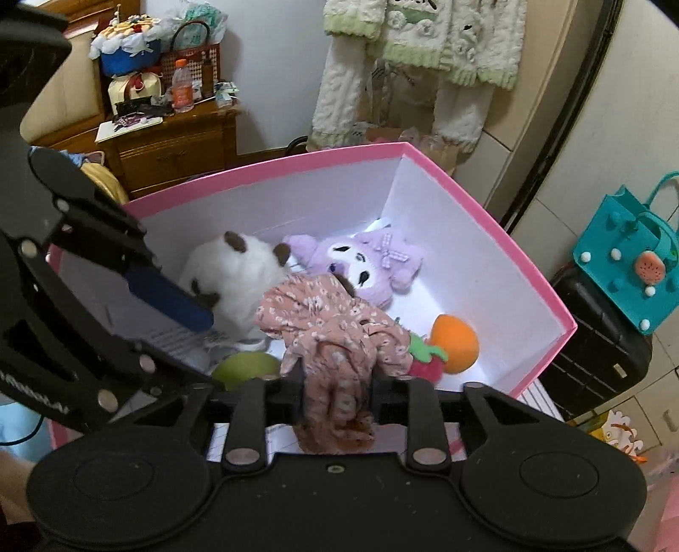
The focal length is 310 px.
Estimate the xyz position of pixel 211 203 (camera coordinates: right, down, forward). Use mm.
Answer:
(-85, -63, 200)

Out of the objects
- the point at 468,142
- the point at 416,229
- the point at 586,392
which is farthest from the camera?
the point at 468,142

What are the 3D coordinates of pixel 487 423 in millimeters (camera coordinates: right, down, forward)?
(37, 31, 65)

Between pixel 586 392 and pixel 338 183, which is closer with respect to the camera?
pixel 338 183

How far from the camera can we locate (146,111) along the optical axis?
28.35 inches

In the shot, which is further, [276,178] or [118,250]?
[276,178]

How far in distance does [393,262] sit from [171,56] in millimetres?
1077

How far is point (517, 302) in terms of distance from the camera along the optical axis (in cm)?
20.1

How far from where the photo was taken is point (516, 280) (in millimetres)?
197

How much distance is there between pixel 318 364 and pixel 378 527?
0.082 meters

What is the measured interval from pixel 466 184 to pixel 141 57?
4.061 feet

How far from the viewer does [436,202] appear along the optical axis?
0.797 feet

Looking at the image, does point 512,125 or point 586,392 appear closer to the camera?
point 586,392

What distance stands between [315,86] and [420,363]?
4.623 feet

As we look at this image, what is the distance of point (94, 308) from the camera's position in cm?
18.5

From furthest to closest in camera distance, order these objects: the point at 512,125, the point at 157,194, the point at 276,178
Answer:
the point at 512,125, the point at 276,178, the point at 157,194

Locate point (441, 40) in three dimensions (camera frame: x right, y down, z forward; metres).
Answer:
(0.262, -0.624, 0.555)

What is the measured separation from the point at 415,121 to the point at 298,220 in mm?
1085

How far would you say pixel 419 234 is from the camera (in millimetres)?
275

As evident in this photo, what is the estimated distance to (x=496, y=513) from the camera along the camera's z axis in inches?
1.40

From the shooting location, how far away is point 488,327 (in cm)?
23.4

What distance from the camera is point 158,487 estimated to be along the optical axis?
0.040 metres

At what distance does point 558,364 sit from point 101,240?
896 millimetres
